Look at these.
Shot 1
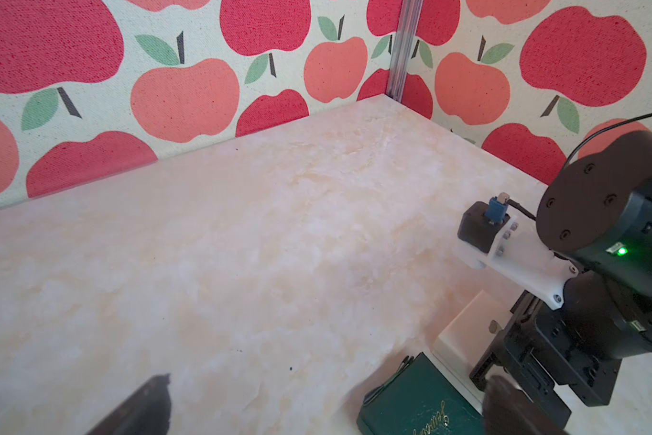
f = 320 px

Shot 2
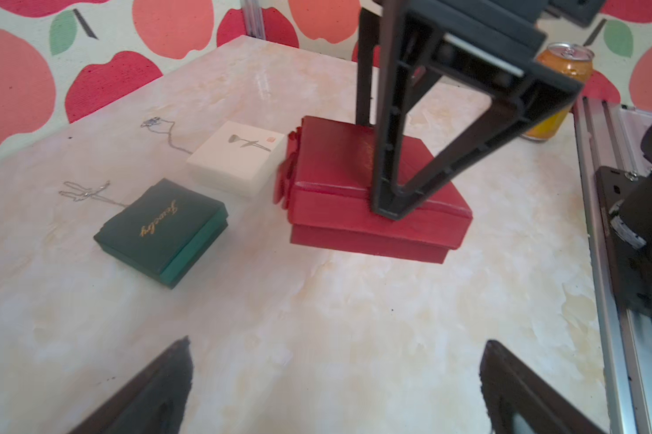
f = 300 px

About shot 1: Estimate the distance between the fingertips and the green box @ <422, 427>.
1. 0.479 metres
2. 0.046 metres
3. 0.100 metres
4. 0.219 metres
4.
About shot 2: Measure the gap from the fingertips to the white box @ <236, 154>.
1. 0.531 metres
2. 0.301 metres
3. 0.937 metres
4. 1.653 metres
2.
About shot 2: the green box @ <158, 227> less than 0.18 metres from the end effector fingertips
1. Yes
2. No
2.
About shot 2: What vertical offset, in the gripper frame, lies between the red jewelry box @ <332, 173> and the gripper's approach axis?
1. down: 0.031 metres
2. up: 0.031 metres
2.
